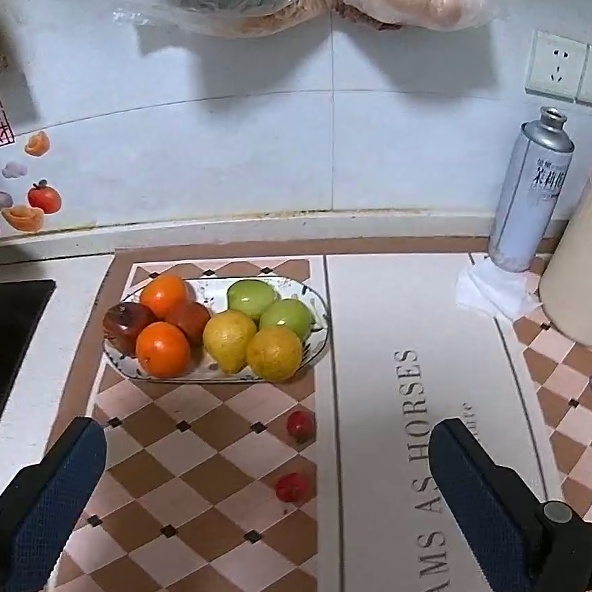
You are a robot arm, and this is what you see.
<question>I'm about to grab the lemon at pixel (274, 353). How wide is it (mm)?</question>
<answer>roughly 56 millimeters</answer>
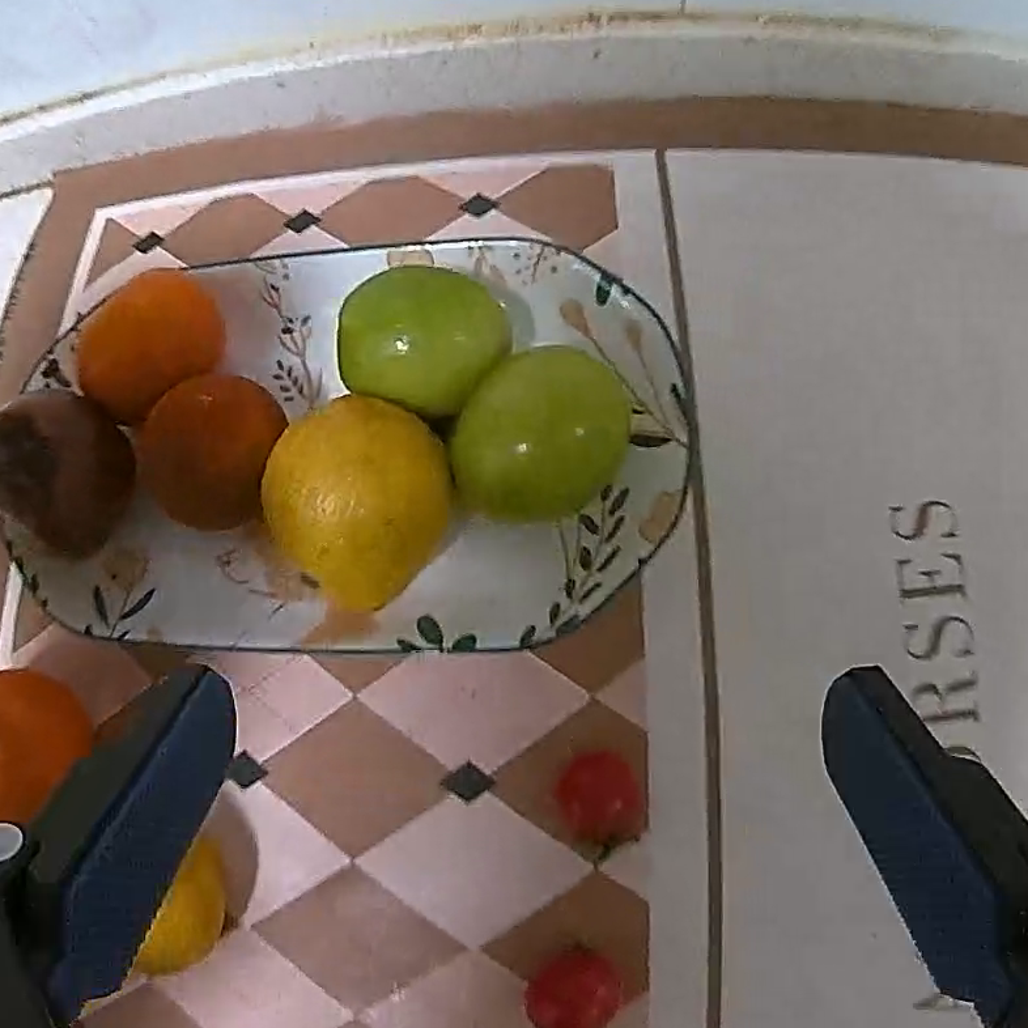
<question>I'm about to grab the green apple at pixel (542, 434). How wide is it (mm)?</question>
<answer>roughly 55 millimeters</answer>
